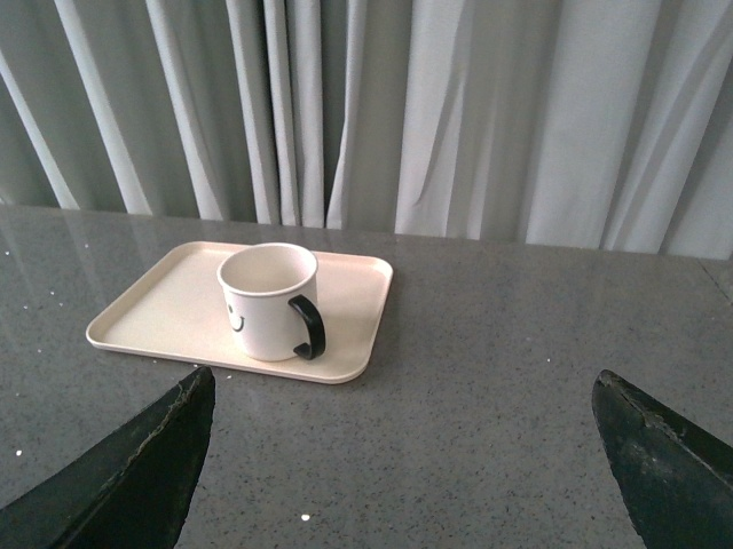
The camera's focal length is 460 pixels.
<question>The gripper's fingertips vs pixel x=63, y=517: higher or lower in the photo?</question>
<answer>higher</answer>
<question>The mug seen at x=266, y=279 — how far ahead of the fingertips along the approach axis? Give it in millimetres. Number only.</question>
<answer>339</answer>
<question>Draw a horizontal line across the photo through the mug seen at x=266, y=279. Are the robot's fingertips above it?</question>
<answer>no</answer>
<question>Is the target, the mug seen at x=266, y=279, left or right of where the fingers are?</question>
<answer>left</answer>
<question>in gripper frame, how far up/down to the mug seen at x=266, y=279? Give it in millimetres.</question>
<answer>170 down</answer>
